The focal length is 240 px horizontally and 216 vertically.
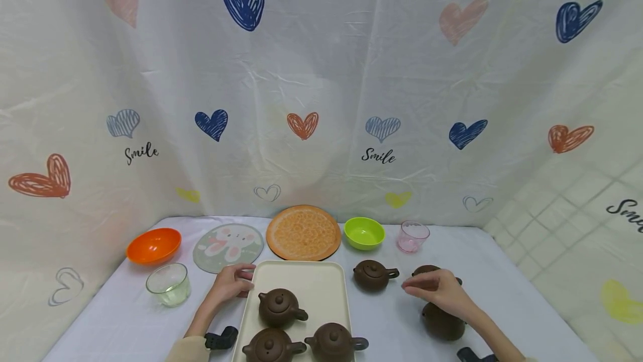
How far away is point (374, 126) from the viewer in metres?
0.576

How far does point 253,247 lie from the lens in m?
0.640

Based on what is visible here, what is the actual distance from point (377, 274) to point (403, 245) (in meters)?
0.159

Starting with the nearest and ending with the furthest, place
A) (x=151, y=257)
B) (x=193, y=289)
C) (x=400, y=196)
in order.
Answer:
(x=193, y=289) < (x=151, y=257) < (x=400, y=196)

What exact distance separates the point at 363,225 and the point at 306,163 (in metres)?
0.249

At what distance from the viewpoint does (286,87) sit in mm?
520

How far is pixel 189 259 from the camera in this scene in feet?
1.973

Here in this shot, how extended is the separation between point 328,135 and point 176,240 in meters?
0.489

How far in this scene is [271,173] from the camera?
0.667 meters

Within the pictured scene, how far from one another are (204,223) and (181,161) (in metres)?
0.224

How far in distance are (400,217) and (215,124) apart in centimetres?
60.3

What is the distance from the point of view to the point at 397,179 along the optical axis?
2.162 feet

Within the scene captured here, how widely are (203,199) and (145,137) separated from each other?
0.233 meters

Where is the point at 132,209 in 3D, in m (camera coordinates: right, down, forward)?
(-0.448, 0.078, 0.583)

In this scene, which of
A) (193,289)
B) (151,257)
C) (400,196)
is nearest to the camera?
(193,289)

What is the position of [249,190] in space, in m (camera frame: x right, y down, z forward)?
(-0.188, 0.032, 0.690)

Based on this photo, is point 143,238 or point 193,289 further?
point 143,238

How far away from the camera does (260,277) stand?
0.553m

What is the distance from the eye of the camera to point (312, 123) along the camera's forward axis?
0.576 m

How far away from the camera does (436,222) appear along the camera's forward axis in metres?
0.744

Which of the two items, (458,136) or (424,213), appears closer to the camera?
(458,136)

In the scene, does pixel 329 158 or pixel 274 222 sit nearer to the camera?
pixel 329 158

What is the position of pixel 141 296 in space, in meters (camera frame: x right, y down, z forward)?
(-0.377, 0.281, 0.518)
